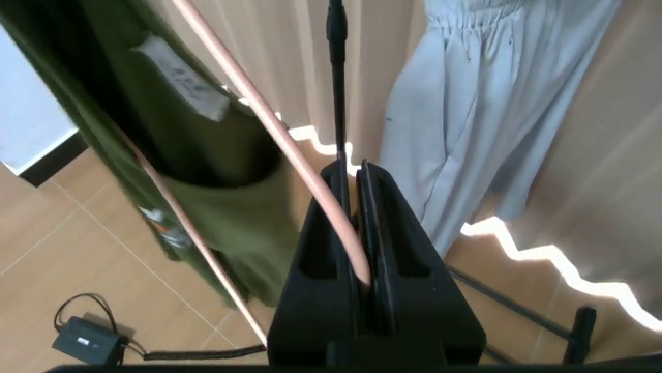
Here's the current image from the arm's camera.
farther from camera (the point at (99,348) vs the point at (20,185)) = The point at (20,185)
the point at (58,123) vs the point at (501,303) farther = The point at (58,123)
the point at (16,261) depth = 1261 millimetres
distance from camera to the point at (480,290) = 1021 millimetres
the point at (460,268) depth from viewpoint = 1064 millimetres
direct distance the point at (501,303)–the point at (20,185) = 1918 millimetres
